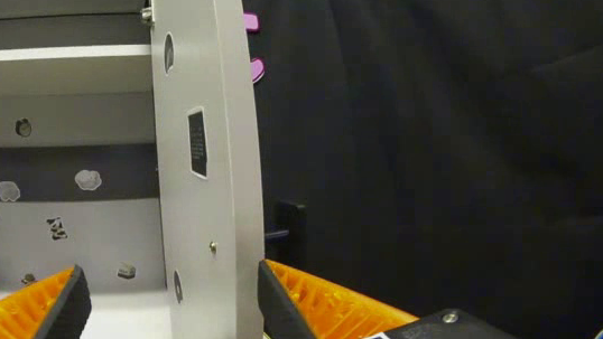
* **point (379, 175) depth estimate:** 106 cm
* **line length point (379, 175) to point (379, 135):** 13 cm
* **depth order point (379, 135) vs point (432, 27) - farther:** point (379, 135)
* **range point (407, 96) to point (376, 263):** 54 cm
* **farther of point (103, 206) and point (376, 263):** point (376, 263)
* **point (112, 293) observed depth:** 60 cm
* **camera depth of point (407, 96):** 97 cm
